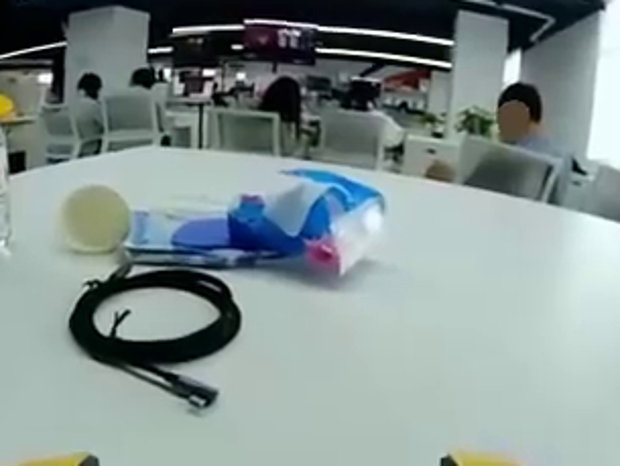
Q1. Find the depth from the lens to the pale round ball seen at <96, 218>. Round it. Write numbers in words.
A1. forty-one centimetres

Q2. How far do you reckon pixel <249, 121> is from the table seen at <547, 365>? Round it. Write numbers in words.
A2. two hundred seventy-five centimetres

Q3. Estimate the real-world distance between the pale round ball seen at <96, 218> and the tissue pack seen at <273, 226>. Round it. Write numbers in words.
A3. nineteen centimetres

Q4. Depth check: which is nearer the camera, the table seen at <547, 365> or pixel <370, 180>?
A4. the table seen at <547, 365>

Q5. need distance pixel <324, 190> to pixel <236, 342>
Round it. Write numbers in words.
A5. nineteen centimetres

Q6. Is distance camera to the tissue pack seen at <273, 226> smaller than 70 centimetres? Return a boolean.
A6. true

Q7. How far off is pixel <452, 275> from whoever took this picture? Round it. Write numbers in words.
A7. forty-six centimetres

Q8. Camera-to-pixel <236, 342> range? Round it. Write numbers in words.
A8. twenty-nine centimetres

